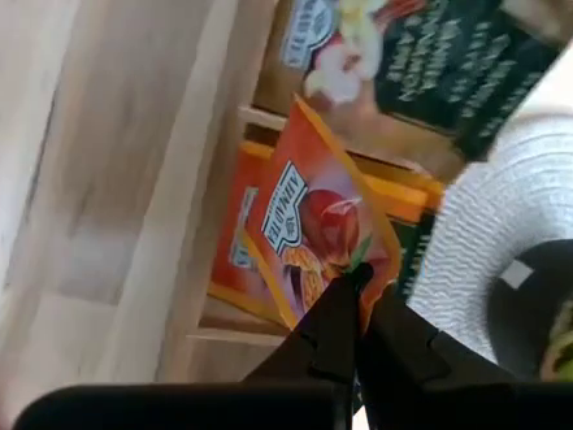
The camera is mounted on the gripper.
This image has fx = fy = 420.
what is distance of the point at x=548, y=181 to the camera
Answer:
Around 21.8 cm
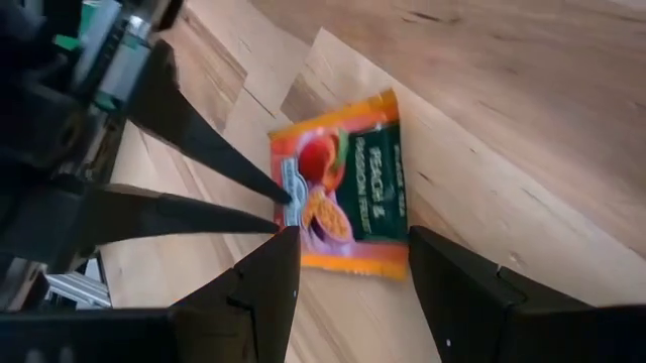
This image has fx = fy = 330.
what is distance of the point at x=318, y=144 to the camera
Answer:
Around 13.9 cm
